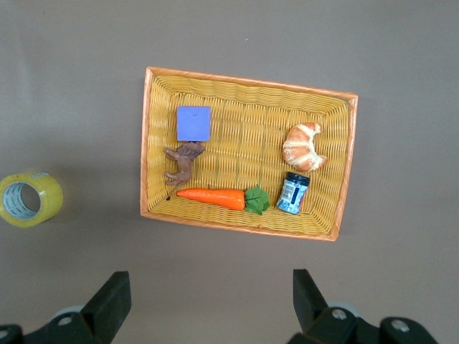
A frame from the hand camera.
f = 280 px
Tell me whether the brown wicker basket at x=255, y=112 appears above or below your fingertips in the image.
Above.
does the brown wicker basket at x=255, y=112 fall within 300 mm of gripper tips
No.
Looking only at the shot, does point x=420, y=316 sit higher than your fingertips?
No.
